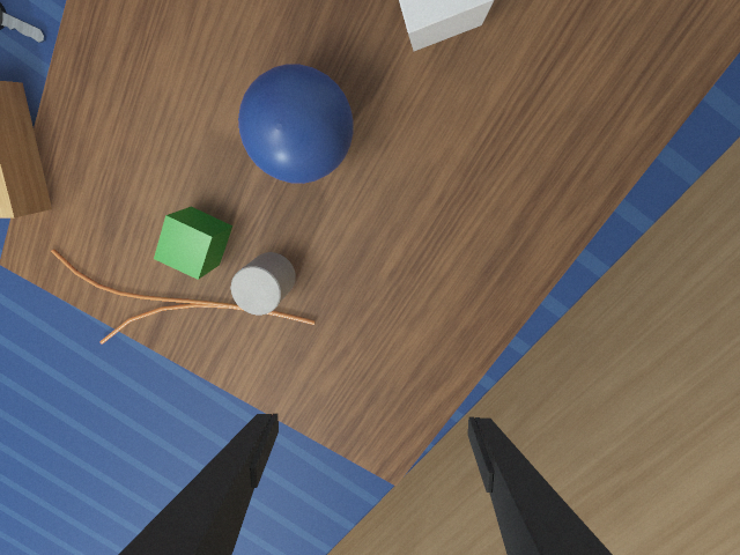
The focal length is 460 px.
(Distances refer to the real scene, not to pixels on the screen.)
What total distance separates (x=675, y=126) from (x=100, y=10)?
369 millimetres

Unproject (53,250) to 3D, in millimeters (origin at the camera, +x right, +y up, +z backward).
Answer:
(-247, 21, -356)

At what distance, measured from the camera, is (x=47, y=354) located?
1.297 ft

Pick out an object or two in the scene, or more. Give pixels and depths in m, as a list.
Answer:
- block (192, 242): 0.304 m
- key (21, 26): 0.305 m
- cylinder (263, 283): 0.304 m
- ball (295, 123): 0.238 m

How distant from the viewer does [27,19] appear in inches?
12.03

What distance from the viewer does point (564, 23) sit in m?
0.26

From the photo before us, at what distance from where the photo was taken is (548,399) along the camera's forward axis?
31.49 inches

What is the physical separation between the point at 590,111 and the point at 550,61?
1.51 inches

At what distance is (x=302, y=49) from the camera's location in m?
0.29

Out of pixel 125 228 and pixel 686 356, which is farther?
pixel 686 356

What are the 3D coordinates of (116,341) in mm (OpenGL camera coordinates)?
(-212, -54, -381)

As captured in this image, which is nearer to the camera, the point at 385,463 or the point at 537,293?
the point at 537,293

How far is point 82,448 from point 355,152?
1.232 ft

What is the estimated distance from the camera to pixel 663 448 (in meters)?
0.54

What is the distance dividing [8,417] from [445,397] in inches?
15.93

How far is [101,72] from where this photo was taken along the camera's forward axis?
0.31 meters

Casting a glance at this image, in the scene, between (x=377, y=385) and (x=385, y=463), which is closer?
(x=377, y=385)

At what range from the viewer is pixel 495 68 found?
0.907 ft
